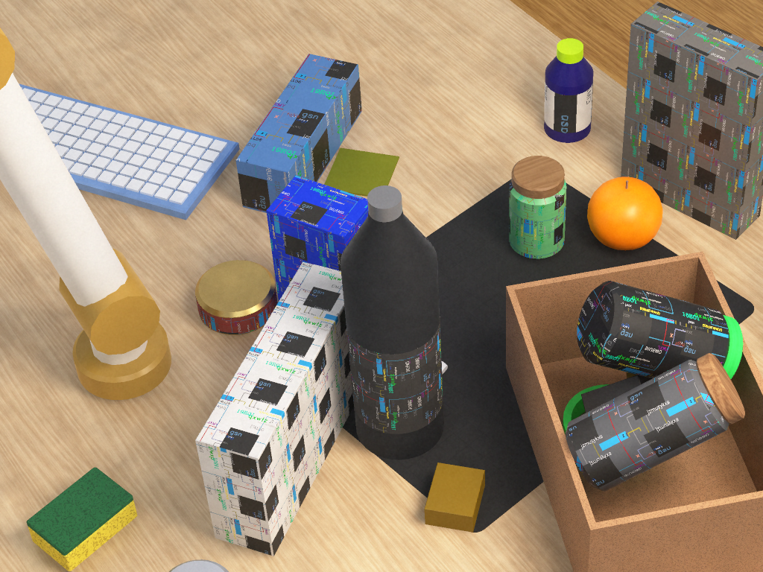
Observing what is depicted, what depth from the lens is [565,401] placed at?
172.3 cm

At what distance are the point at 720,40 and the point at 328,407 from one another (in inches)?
21.76

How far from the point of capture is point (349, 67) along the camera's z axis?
2004mm

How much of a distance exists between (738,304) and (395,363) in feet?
1.41

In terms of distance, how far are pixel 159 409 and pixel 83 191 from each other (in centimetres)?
35.6

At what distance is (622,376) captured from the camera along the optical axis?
5.714ft

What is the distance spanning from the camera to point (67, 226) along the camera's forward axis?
5.223ft

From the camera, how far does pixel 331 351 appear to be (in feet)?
5.33

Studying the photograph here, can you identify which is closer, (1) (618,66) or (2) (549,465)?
(2) (549,465)

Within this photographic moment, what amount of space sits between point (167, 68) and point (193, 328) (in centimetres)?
45.0

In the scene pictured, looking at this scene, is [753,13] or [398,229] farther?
[753,13]

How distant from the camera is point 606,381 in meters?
1.74

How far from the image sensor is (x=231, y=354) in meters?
1.80

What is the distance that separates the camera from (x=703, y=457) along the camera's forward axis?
65.51 inches

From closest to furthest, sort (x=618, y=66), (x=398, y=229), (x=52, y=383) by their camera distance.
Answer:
(x=398, y=229) < (x=52, y=383) < (x=618, y=66)

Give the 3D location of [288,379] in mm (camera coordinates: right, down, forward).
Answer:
(-85, 85, 1568)

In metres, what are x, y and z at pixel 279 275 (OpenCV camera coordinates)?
(-0.105, -0.010, 1.772)
